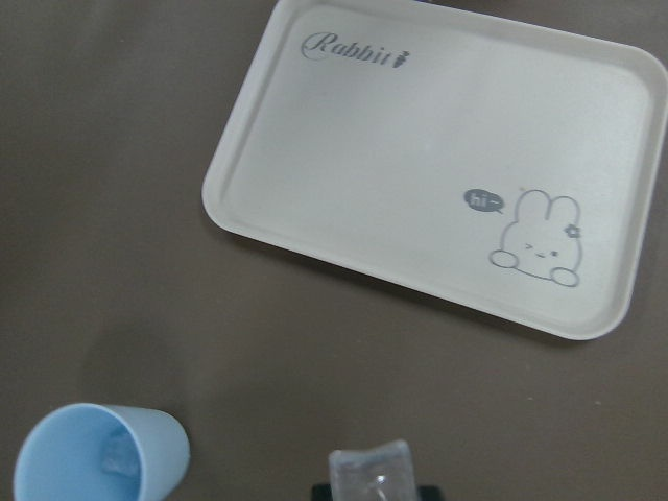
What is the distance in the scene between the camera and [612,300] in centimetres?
31.8

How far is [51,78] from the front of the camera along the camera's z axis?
1.374 ft

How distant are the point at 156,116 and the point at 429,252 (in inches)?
9.86

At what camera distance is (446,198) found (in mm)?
354

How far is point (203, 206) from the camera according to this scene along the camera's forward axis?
380 mm

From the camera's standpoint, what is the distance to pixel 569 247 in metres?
0.33

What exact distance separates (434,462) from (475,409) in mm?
44

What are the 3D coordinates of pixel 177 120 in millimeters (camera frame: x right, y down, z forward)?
(-130, -106, 400)

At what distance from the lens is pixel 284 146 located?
37.9cm

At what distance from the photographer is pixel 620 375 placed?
31.4 centimetres

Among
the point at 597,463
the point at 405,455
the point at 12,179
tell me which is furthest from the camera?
the point at 12,179

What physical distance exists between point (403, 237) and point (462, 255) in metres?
0.04

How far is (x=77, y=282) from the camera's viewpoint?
0.37 m

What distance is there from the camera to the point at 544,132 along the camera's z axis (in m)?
0.36

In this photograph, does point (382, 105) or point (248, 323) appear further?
point (382, 105)

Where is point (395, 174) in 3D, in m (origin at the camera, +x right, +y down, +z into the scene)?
(0.045, -0.056, 0.364)

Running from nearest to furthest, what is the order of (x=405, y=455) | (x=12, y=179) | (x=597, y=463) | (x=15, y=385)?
(x=405, y=455)
(x=597, y=463)
(x=15, y=385)
(x=12, y=179)

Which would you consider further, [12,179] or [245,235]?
[12,179]

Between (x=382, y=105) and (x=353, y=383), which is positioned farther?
(x=382, y=105)

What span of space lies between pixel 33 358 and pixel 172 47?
0.28 m

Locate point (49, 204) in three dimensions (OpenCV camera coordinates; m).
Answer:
(-0.231, -0.036, 0.390)

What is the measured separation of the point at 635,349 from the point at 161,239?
34.5 centimetres

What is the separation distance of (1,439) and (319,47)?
0.39m
